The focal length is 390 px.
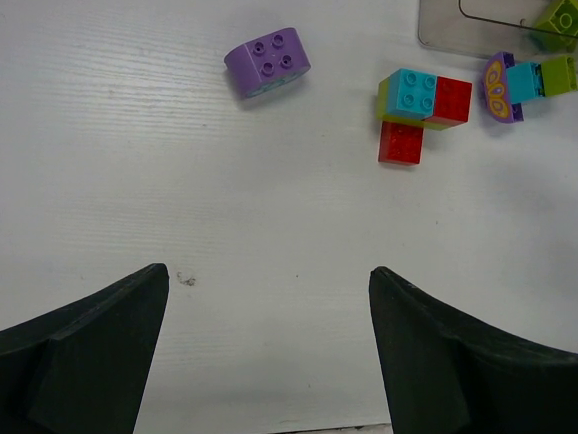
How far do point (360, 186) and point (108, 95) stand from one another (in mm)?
224

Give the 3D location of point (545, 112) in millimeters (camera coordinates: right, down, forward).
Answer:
(259, -105, 399)

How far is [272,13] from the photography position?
0.336 metres

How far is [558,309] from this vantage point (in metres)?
0.407

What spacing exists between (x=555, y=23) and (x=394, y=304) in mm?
402

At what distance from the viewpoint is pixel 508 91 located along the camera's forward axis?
1.142ft

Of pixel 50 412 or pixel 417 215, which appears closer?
pixel 50 412

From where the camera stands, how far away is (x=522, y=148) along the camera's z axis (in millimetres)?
394

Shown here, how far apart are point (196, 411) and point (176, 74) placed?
28.4 centimetres

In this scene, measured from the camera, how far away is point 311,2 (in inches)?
13.52

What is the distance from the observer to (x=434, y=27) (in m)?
0.341

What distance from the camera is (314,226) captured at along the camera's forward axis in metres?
0.348

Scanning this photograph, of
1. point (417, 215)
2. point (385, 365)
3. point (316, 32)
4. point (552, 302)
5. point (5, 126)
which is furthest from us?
point (552, 302)

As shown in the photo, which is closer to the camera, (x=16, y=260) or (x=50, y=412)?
(x=50, y=412)

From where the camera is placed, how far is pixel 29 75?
0.296 m

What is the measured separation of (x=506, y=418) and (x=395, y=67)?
1.151 feet

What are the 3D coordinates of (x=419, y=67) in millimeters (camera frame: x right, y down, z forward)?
(121, -138, 367)
